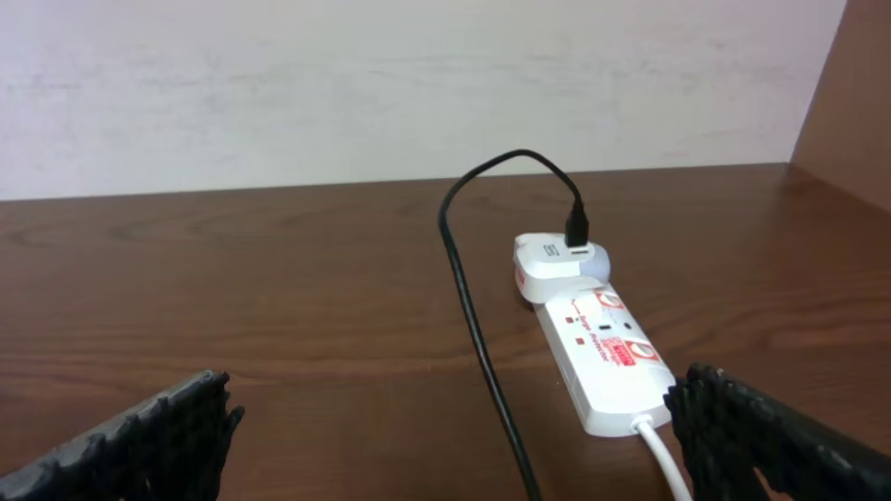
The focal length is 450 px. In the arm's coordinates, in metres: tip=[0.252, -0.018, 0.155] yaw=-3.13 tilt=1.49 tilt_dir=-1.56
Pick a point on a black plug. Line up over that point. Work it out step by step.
Black plug: at (577, 221)
Going straight down, the gripper lands: below the image
Error right in the image ≈ 0.100 m
Error up in the image ≈ 0.249 m
Image right, in the arm's axes = (cos(yaw), sin(yaw)) = (cos(-3.13), sin(-3.13)) = (-1.000, -0.012)
Image up, in the arm's axes = (-sin(yaw), cos(yaw)) = (0.012, -1.000)
Move = error right * image right + error up * image up = 0.100 * (-1.000, -0.012) + 0.249 * (0.012, -1.000) = (-0.097, -0.250) m
Goal = tip + move = (0.252, -0.018) + (-0.097, -0.250) = (0.155, -0.268) m
Length of the move = sqrt((-0.097)^2 + (-0.250)^2) = 0.268 m
Already lined up (within 0.02 m)? 0.268 >= 0.02, so no
